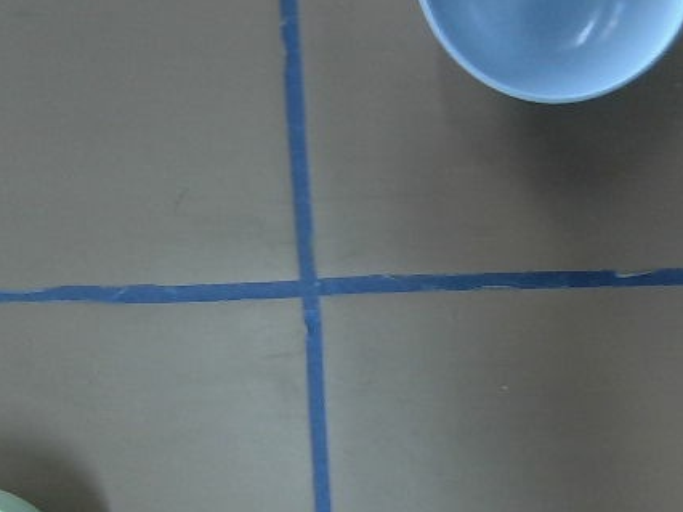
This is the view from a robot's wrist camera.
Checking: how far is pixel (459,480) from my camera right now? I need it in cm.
43.6 centimetres
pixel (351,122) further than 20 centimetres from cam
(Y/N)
Y
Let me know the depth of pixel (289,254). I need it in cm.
43.0 centimetres
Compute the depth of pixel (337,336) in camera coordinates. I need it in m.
0.433 metres
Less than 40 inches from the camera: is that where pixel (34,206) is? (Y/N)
Y
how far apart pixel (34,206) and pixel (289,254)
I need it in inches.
5.8 inches
